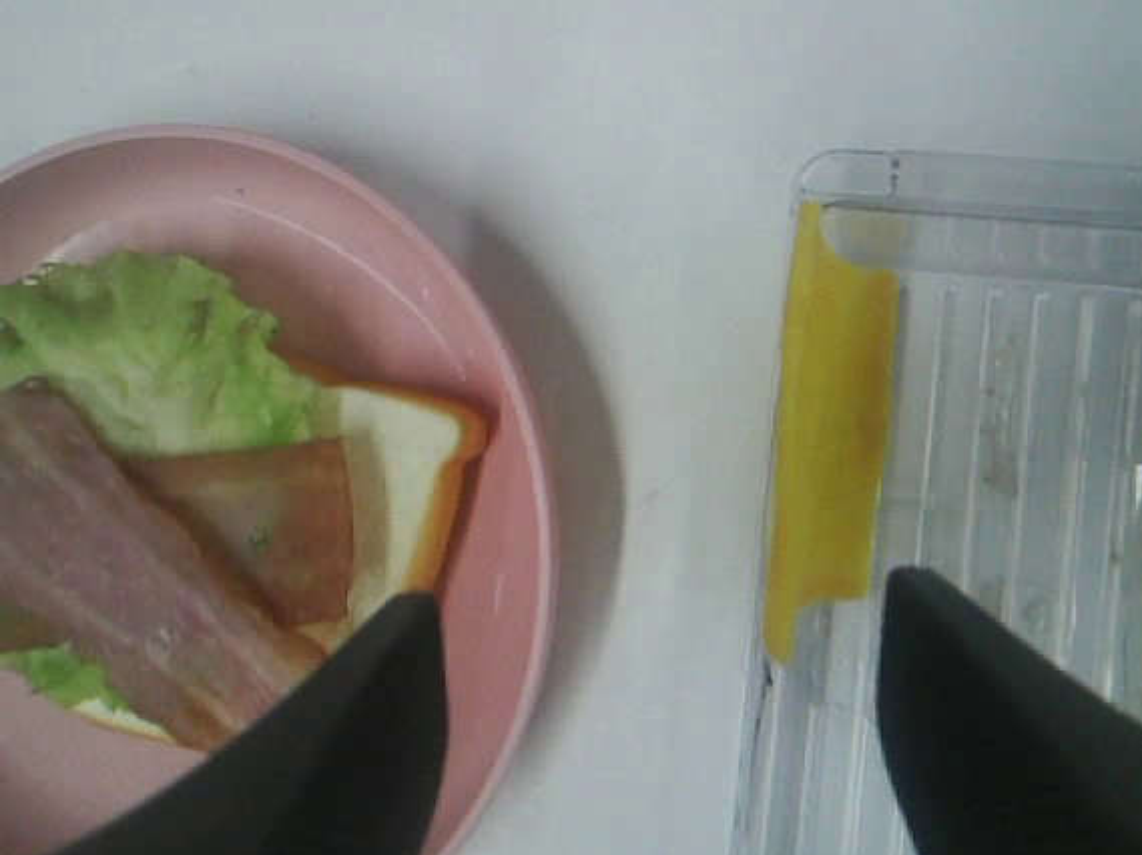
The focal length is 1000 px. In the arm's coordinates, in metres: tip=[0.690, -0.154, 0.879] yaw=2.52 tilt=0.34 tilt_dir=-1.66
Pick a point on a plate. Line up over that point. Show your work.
Plate: pixel (368, 298)
Going straight down, the gripper lands at: (727, 477)
Gap right in the picture: about -0.095 m
Gap up in the picture: about 0.045 m
Picture right, in the arm's axes = (cos(yaw), sin(yaw)) = (cos(2.52), sin(2.52)) = (-0.813, 0.582)
Picture up, in the arm's axes = (-sin(yaw), cos(yaw)) = (-0.582, -0.813)
Move = gap right * picture right + gap up * picture up = -0.095 * (-0.813, 0.582) + 0.045 * (-0.582, -0.813) = (0.051, -0.092) m
New position = tip + move = (0.690, -0.154) + (0.051, -0.092) = (0.741, -0.246) m
Distance to move = sqrt(0.051^2 + (-0.092)^2) = 0.105 m
Already lined up (within 0.02 m)? 0.105 >= 0.02, so no
